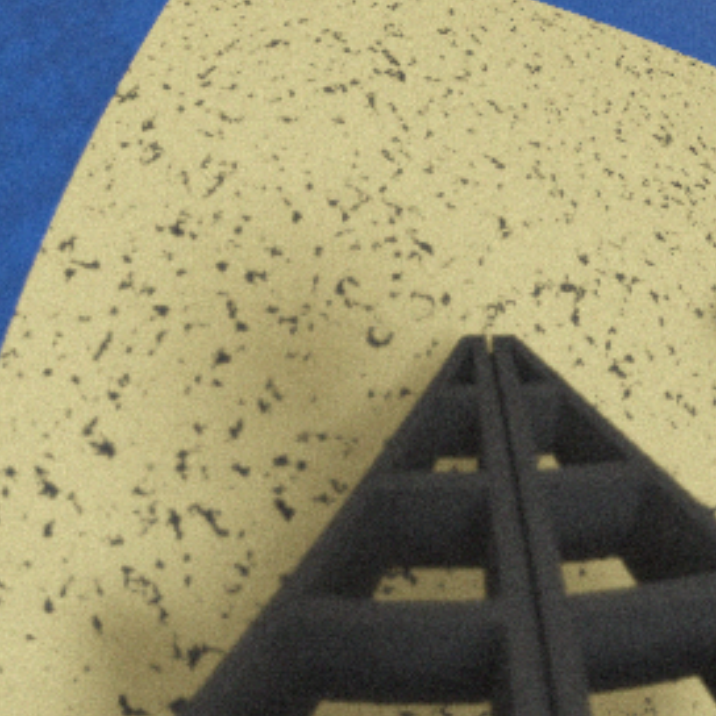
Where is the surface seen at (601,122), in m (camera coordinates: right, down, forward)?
(0.072, -0.068, 0.157)

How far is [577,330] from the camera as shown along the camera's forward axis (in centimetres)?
13.1

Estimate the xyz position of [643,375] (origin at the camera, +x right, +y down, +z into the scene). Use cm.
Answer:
(6.6, 0.6, 13.0)

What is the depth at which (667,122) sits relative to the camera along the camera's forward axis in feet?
0.54

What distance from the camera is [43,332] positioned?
10.9 cm

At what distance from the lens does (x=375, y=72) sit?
5.81 inches

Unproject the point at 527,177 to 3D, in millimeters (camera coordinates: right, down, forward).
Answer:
(44, -46, 144)

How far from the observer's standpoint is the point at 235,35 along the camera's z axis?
0.472ft

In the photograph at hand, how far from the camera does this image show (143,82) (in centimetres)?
13.3

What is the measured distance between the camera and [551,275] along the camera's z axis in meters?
0.14

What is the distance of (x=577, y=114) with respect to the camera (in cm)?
15.7

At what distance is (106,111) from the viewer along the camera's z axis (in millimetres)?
128
